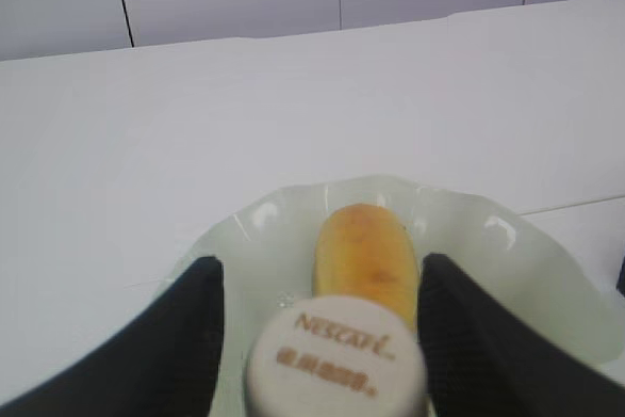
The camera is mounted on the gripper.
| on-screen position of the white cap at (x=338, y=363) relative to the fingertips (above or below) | below |
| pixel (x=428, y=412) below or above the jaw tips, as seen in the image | below |
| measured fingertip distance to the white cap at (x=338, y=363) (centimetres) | 3.5 |
